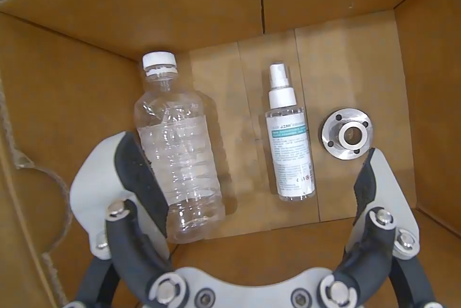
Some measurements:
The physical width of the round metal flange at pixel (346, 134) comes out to 5.8 cm.
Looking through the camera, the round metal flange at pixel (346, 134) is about 24.6 cm away.
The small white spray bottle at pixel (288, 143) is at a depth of 22.2 cm.
